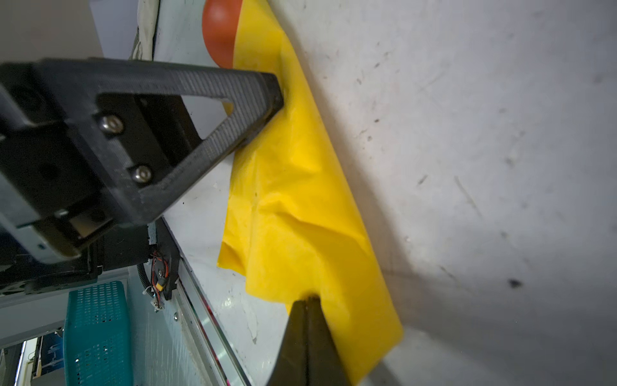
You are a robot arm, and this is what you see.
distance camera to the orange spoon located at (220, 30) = 12 cm.
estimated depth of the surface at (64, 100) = 8 cm.
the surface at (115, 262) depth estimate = 29 cm.
